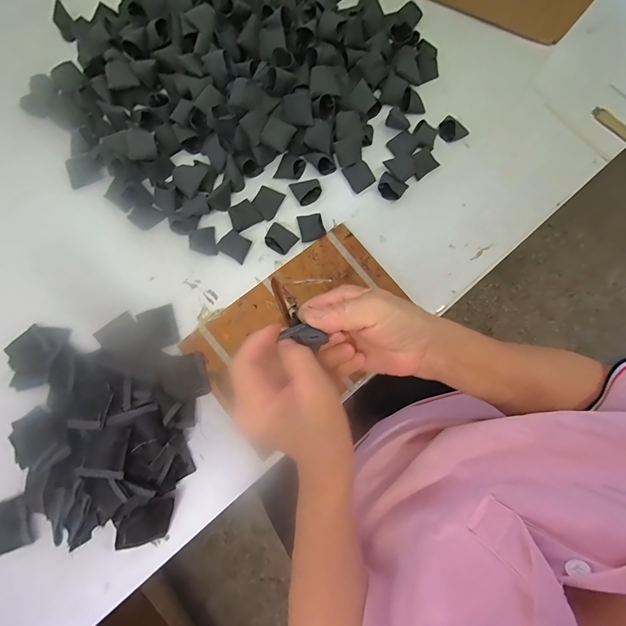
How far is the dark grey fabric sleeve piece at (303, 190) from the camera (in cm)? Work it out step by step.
Endpoints: (293, 194), (321, 188)
Real span ≈ 4.1 cm
Apparent span = √((321 − 293)² + (194 − 188)²) = 29 px
Focal length ≈ 330 px
Depth = focal length × real span / apparent span = 330 × 4.1 / 29 = 46.7 cm
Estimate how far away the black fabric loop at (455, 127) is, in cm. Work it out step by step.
Endpoints: (445, 117), (465, 136)
Real span ≈ 4.2 cm
Apparent span = √((465 − 445)² + (136 − 117)²) = 28 px
Depth = focal length × real span / apparent span = 330 × 4.2 / 28 = 49.5 cm
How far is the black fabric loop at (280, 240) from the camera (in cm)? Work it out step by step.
Endpoints: (267, 230), (292, 247)
Real span ≈ 4.0 cm
Apparent span = √((292 − 267)² + (247 − 230)²) = 30 px
Depth = focal length × real span / apparent span = 330 × 4.0 / 30 = 44.0 cm
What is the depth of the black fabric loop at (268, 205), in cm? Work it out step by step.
Endpoints: (278, 191), (263, 219)
Real span ≈ 4.4 cm
Apparent span = √((278 − 263)² + (219 − 191)²) = 32 px
Depth = focal length × real span / apparent span = 330 × 4.4 / 32 = 45.4 cm
